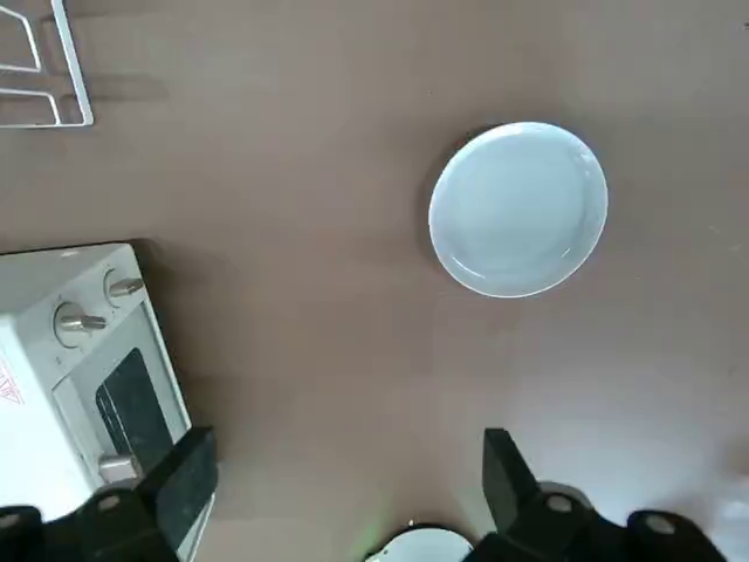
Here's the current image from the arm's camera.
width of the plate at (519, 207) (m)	0.184
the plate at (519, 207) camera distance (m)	0.482
